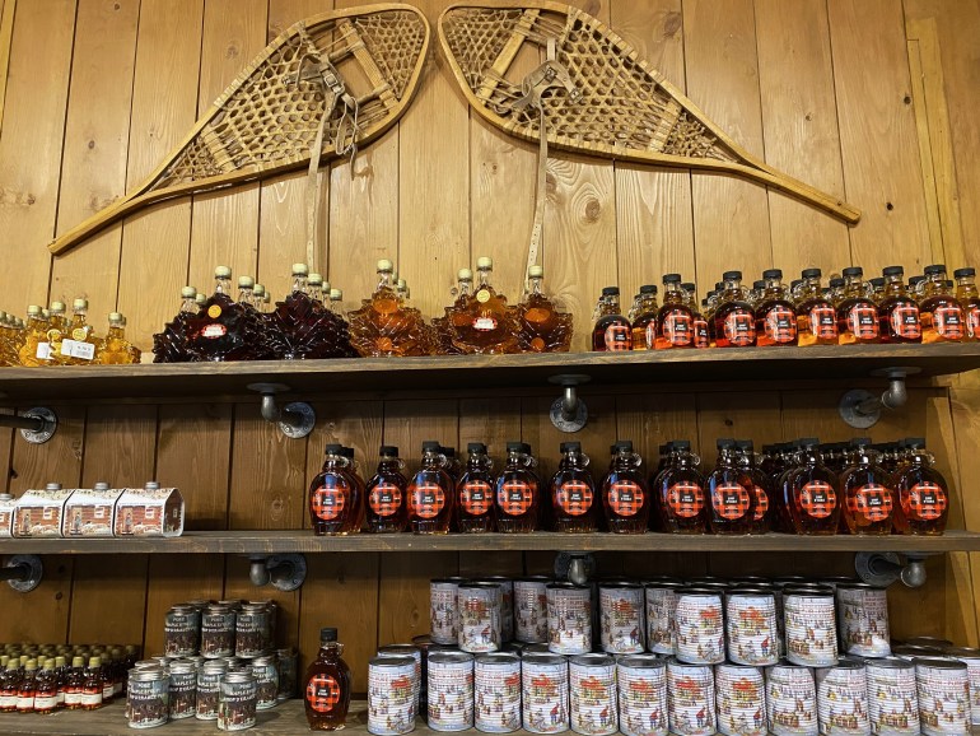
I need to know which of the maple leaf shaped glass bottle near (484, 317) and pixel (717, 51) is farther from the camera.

pixel (717, 51)

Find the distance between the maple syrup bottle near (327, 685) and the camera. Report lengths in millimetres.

approximately 1567 millimetres

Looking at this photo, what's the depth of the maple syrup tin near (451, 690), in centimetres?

approximately 152.4 centimetres

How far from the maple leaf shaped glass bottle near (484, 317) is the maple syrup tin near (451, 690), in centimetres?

approximately 58.8 centimetres

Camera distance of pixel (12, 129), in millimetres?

approximately 2123 millimetres

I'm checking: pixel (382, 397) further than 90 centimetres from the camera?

yes

